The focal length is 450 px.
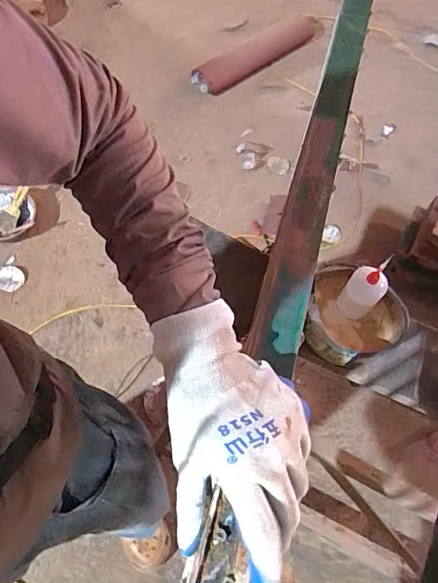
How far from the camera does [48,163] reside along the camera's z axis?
0.909 feet

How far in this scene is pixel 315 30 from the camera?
1994mm

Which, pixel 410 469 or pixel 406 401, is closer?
pixel 406 401

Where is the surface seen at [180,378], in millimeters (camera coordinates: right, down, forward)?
(-26, 59, 302)

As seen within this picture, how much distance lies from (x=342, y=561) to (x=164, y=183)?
1.19 meters

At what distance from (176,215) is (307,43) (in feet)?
6.64

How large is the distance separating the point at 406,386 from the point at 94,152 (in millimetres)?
588

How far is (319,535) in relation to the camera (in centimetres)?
110.2

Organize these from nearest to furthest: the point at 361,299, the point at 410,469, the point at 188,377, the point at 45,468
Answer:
the point at 188,377, the point at 45,468, the point at 361,299, the point at 410,469

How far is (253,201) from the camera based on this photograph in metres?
1.66

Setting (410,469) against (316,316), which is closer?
(316,316)

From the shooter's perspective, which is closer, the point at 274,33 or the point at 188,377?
the point at 188,377

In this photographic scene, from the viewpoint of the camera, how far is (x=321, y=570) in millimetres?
1157

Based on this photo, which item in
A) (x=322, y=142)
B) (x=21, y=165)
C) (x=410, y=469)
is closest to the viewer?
(x=21, y=165)

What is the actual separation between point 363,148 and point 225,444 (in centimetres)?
175.5

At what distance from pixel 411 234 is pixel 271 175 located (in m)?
0.55

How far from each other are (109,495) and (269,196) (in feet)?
4.41

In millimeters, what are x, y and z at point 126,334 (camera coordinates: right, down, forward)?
(-288, 133, 1398)

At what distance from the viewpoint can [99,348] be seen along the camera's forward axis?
135.1 centimetres

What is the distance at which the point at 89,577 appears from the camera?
3.700ft

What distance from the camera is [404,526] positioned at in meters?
1.22

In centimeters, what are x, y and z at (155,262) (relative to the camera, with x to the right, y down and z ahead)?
(-4.4, -2.0, 31.5)

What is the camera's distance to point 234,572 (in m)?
0.29
